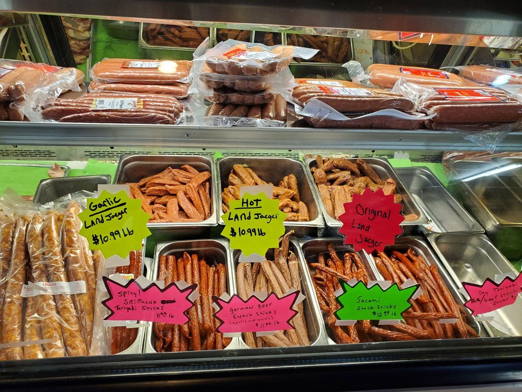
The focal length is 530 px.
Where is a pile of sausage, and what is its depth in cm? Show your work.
Position in the image: (116, 115)
Endpoints: (42, 110), (182, 108)
Size in pixels = √((182 − 42)² + (110 − 108)²) = 140 px
Physical size ≈ 28.1 cm
Distance from the camera = focal length × physical size / size in pixels = 530 × 28.1 / 140 = 106.4 cm
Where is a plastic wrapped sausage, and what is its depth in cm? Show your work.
Position in the image: (141, 71)
Endpoints: (91, 71), (189, 71)
Size in pixels = 189 − 91 = 98 px
Physical size ≈ 23.6 cm
Distance from the camera = focal length × physical size / size in pixels = 530 × 23.6 / 98 = 127.6 cm
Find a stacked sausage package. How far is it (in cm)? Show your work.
Position in the image: (353, 106)
Endpoints: (291, 96), (425, 116)
Size in pixels = √((425 − 291)² + (116 − 96)²) = 135 px
Physical size ≈ 28.4 cm
Distance from the camera = focal length × physical size / size in pixels = 530 × 28.4 / 135 = 111.5 cm
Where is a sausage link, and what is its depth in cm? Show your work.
Position in the image: (77, 268)
Endpoints: (69, 204), (87, 353)
Size in pixels = √((87 − 69)² + (353 − 204)²) = 150 px
Physical size ≈ 28.9 cm
Distance from the camera = focal length × physical size / size in pixels = 530 × 28.9 / 150 = 102.1 cm
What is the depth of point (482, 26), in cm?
84.7
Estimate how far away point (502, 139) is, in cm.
109.6
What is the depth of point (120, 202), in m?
0.89
